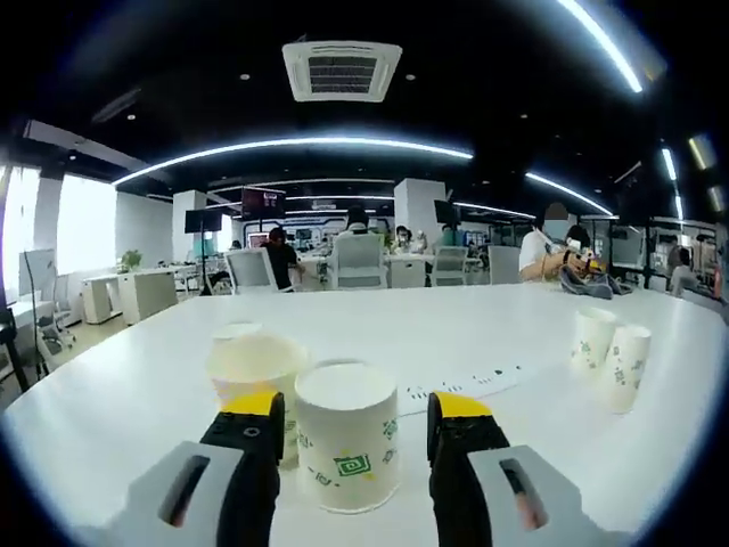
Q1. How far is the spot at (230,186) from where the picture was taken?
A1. 4.852m

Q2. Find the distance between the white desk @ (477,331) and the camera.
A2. 0.394m

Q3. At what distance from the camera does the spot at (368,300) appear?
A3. 0.657m

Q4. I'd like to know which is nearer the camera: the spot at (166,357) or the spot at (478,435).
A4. the spot at (478,435)

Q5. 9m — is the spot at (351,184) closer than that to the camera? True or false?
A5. true

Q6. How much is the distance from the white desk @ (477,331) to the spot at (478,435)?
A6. 0.368m

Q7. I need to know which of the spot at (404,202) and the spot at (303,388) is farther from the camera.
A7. the spot at (404,202)

